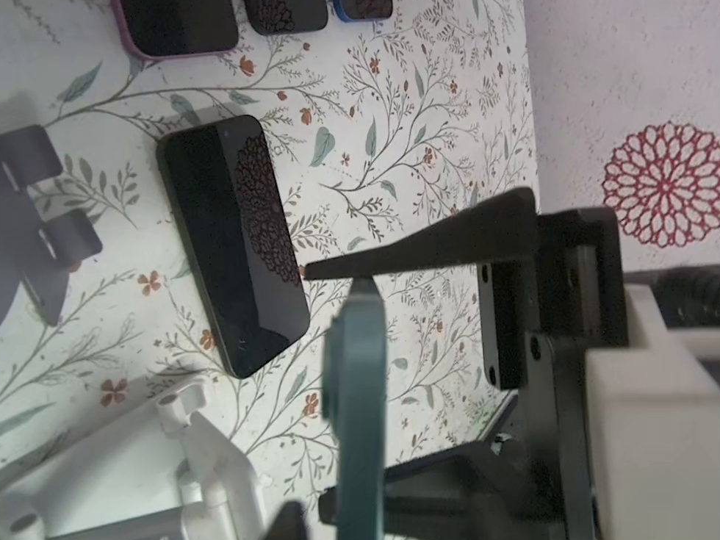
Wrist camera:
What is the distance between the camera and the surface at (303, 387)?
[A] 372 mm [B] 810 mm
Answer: A
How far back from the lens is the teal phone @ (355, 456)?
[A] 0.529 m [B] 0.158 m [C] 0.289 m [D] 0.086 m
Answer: D
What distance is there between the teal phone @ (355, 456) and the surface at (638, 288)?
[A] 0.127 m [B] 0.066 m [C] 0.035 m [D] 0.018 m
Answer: A
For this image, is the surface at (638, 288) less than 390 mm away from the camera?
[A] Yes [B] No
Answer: A
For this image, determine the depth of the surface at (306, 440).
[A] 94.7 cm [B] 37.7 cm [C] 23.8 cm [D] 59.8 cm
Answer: B
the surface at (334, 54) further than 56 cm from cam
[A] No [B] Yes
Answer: A
